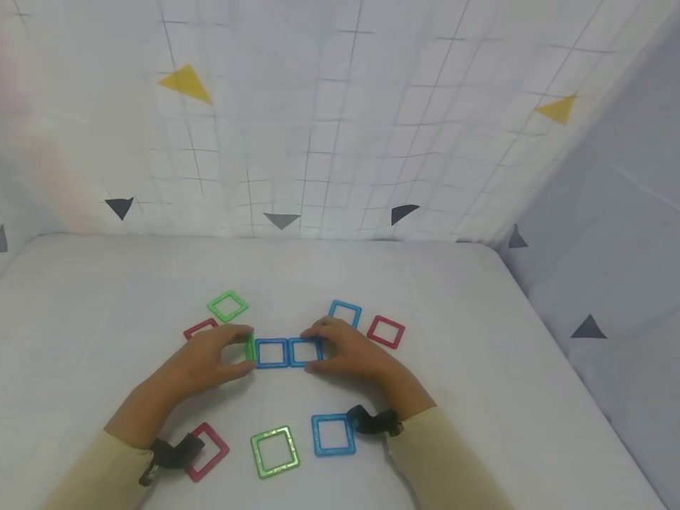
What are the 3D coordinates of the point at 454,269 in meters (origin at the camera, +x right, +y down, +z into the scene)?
(0.244, 0.035, 0.760)

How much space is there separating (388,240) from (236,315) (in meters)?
0.40

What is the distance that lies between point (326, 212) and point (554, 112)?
0.41m

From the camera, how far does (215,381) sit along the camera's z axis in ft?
1.35

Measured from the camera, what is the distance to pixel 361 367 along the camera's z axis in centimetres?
46.8

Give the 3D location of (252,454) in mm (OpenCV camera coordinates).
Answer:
(-114, 287, 425)

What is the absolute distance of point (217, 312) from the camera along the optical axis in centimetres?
56.4

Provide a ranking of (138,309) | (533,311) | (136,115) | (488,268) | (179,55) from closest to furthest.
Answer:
(179,55) < (136,115) < (138,309) < (533,311) < (488,268)

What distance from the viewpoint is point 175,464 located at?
15.47 inches

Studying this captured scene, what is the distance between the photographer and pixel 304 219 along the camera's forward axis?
0.70m

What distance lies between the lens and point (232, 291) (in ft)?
1.97

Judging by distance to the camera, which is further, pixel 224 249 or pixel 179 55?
pixel 224 249

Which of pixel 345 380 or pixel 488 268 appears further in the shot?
pixel 488 268

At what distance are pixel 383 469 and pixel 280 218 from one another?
501mm

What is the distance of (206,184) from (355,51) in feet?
1.12

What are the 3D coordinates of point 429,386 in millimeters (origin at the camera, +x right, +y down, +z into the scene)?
(140, 229, 551)

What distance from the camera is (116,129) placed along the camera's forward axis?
0.49 meters

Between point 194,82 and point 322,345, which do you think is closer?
point 194,82

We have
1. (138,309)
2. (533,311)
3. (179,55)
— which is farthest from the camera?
(533,311)

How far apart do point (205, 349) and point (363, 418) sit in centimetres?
23.9

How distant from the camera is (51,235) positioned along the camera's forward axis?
630mm

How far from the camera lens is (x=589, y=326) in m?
0.61

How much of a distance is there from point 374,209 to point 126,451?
595 millimetres
